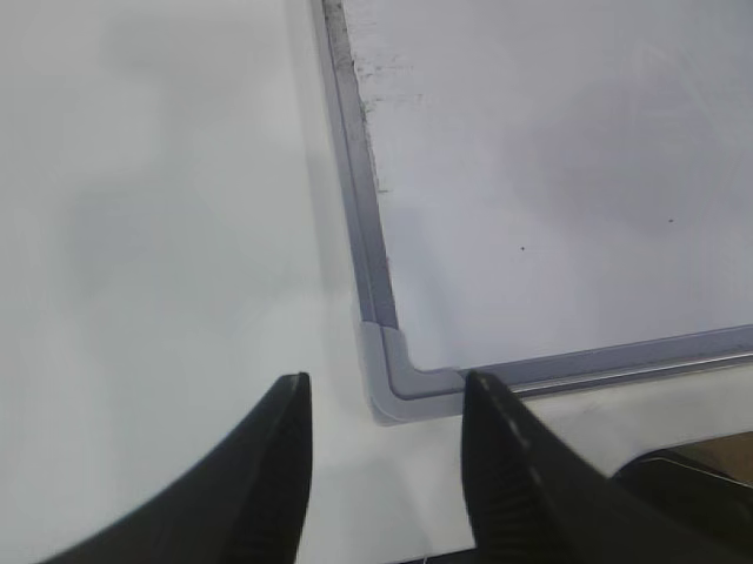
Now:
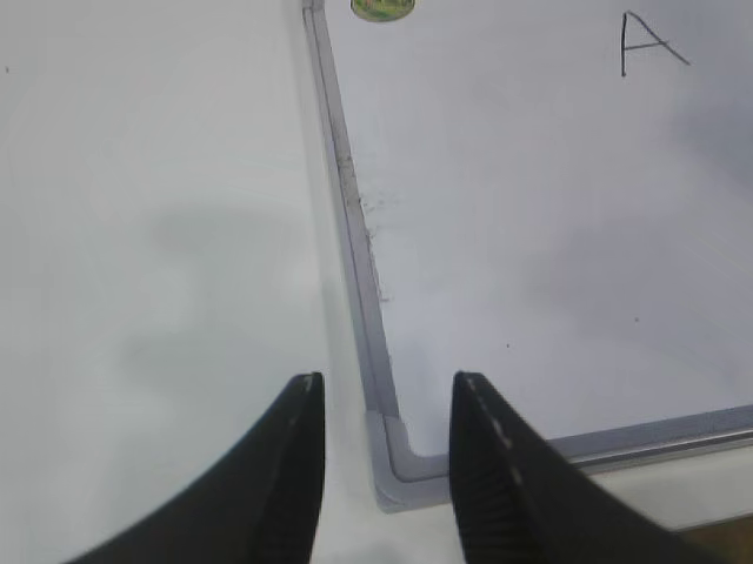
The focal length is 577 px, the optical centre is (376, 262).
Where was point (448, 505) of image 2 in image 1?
[448, 419]
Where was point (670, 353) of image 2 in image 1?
[699, 258]
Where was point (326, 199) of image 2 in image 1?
[312, 59]
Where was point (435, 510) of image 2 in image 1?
[436, 422]
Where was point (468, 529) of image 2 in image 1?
on the gripper
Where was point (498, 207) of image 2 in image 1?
[519, 76]
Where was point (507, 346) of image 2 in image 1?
[520, 248]
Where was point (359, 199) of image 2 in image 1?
[352, 61]
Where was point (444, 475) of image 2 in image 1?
[447, 392]
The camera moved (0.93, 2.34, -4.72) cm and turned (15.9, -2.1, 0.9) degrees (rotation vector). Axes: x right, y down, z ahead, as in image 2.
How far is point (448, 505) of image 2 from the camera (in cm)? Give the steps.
Match in image 1: (448, 419)
Lens distortion: small
Without the rotation = (448, 419) rotated by (-15.9, 2.1, -0.9) degrees = (484, 610)
Shift in y = 610 - 505 = 105 px
Pixels from centre = 610 - 262 = 348 px
Depth = (focal length * move down - pixels from centre * move ahead) / shift = (577 * 2.34 - 348 * (-4.72)) / 105 = (1350.18 - (-1642.56)) / 105 = 2992.74 / 105 = 28.5 cm
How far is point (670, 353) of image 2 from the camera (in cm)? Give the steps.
Match in image 1: (699, 258)
Lens distortion: small
Without the rotation = (699, 258) rotated by (-15.9, 2.1, -0.9) degrees = (741, 418)
Shift in x = 741 - 670 = 71 px
Pixels from centre = 741 - 376 = 365 px
Depth = (focal length * move right - pixels from centre * move ahead) / shift = (577 * 0.93 - 365 * (-4.72)) / 71 = (536.61 - (-1722.8)) / 71 = 2259.41 / 71 = 31.8 cm
